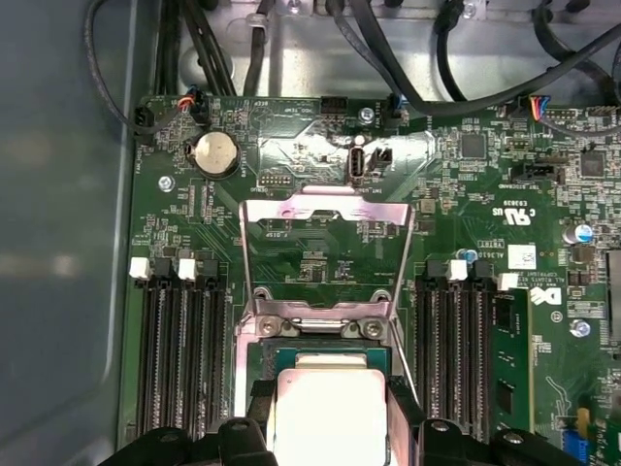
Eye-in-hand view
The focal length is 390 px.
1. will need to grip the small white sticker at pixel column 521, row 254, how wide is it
1.3 centimeters
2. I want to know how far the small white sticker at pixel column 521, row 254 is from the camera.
18.0 centimeters
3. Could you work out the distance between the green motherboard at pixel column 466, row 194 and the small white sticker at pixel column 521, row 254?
3.8 centimeters
